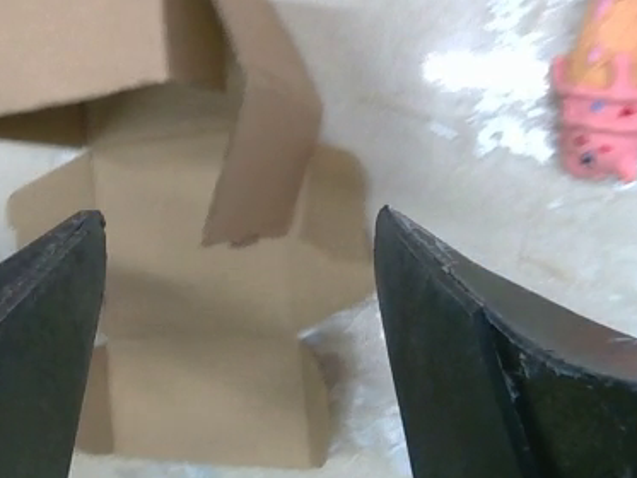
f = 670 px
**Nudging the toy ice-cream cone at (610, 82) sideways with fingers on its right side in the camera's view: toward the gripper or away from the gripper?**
toward the gripper

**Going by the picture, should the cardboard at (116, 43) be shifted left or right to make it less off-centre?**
right

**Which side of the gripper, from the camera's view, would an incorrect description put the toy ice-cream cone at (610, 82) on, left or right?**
left

